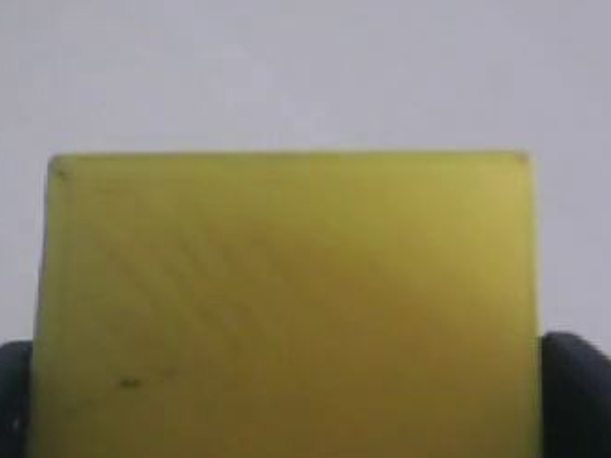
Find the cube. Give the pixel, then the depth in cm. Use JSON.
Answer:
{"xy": [285, 281], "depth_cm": 10.5}

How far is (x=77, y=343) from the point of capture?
10.5 cm

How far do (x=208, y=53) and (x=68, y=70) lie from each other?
6.1cm

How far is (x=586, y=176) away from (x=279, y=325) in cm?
28.8

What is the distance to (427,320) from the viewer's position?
4.13 inches

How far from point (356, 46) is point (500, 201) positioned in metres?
0.29

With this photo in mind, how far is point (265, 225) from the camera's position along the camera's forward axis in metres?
0.10

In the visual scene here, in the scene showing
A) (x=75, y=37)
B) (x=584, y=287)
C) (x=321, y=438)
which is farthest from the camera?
(x=75, y=37)

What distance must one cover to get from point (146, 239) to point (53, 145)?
28.3 centimetres

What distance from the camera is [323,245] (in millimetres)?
105

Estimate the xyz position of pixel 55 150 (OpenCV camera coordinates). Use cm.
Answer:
(-10.4, -3.3, 37.2)

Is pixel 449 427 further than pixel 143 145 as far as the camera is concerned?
No

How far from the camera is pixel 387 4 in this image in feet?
1.27

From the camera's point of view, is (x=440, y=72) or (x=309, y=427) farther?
(x=440, y=72)

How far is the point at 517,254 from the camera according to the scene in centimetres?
10.5

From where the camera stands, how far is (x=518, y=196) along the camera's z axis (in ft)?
0.35

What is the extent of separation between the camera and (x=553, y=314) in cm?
35.3

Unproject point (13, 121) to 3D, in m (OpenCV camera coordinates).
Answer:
(-0.124, -0.046, 0.376)
